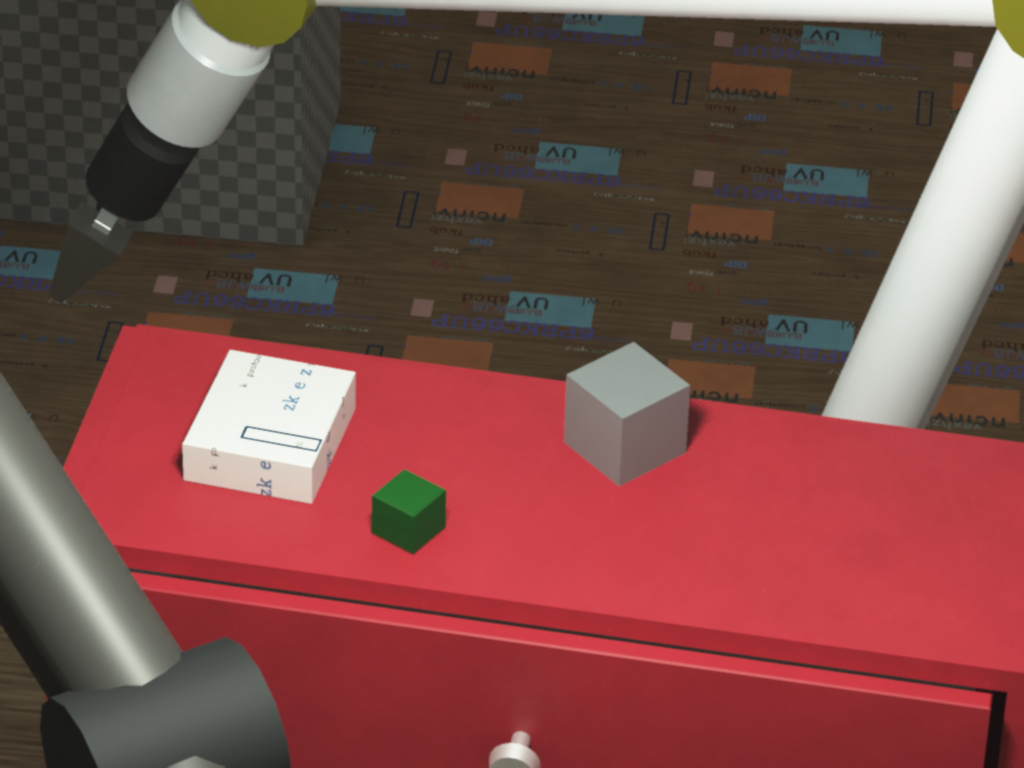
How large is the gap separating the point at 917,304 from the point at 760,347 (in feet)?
5.663

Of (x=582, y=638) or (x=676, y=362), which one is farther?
(x=676, y=362)

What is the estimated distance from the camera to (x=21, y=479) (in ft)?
6.755

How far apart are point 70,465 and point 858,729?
0.450m

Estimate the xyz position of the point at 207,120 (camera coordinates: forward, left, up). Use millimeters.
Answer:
(2589, 183, 158)

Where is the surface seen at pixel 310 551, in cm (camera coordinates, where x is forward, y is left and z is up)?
(229.0, 10.7, -8.9)

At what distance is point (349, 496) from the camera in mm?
2326

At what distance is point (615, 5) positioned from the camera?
2425 millimetres

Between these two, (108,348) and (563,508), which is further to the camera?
(108,348)

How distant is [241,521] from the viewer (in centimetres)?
230.8

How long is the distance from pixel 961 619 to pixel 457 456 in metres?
0.294

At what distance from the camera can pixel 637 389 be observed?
2.327 m

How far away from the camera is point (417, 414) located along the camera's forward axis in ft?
7.815

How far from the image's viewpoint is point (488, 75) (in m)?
4.542

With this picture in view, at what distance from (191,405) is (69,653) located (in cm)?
36.4

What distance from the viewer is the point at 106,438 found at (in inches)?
92.92

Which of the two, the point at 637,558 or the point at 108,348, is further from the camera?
the point at 108,348
